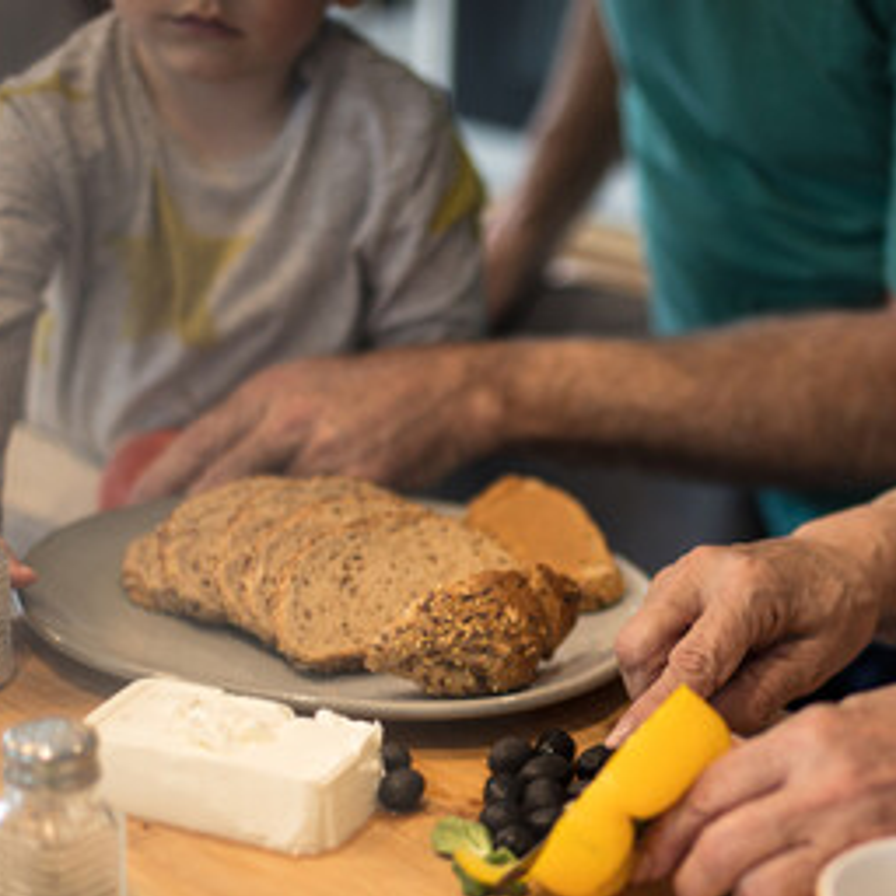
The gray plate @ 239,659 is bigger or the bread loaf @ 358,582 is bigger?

Probably the gray plate.

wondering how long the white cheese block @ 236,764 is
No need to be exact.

Best guess, 10 cm.

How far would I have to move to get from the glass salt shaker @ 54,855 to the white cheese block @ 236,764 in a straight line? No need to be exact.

About 9 cm apart.

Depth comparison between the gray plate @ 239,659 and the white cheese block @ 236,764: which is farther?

The gray plate.

